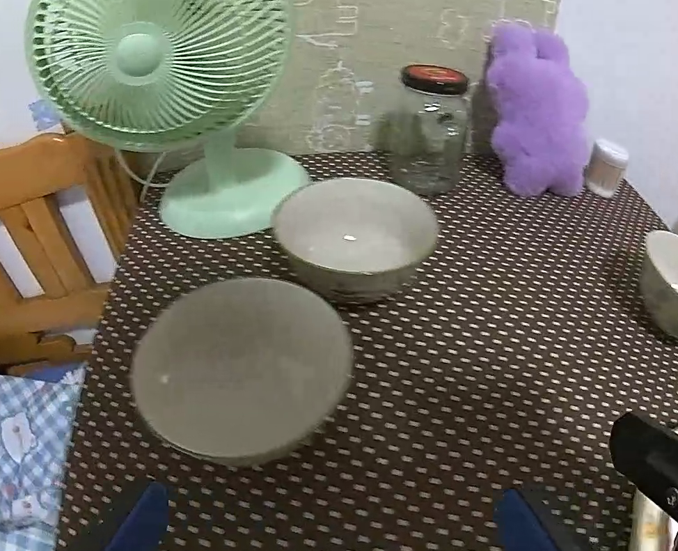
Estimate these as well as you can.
**Calculate the distance from the dark lid at pixel (x=436, y=81) to the point at (x=548, y=407). [cm]**
around 31.4 cm

**Along the viewing direction, how far away is the dark lid at pixel (x=436, y=81) in cm?**
around 38.8 cm

**which one is more distant the small white container at pixel (x=608, y=165) or the green desk fan at pixel (x=159, y=58)**
the small white container

